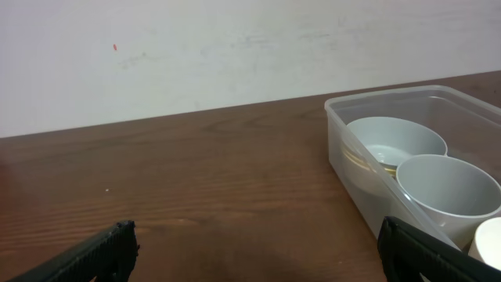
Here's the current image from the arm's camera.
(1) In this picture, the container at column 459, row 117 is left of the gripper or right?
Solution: right
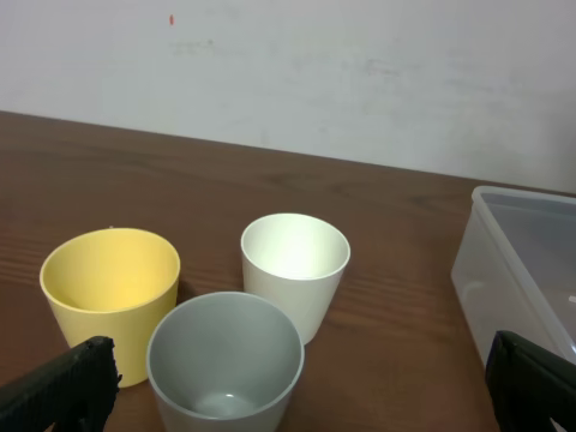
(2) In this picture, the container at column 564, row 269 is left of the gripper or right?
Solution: right
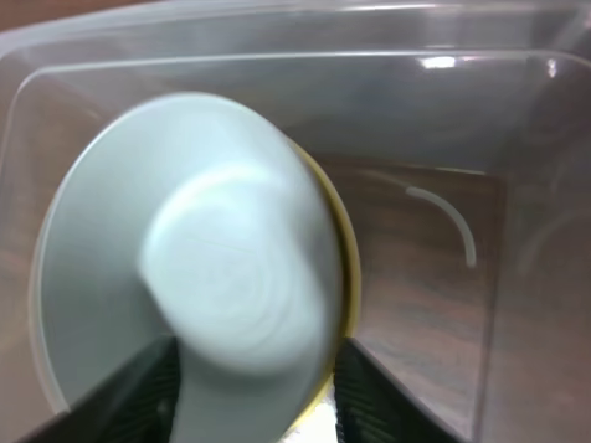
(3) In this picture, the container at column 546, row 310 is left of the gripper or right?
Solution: right
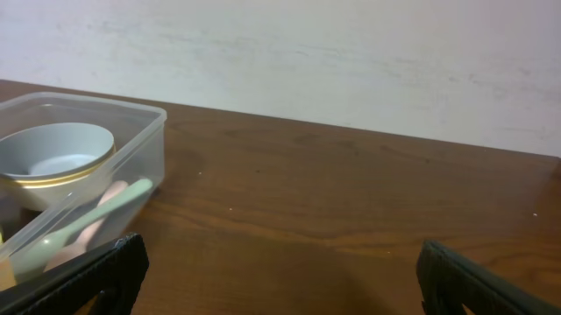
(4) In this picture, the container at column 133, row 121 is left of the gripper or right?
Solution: left
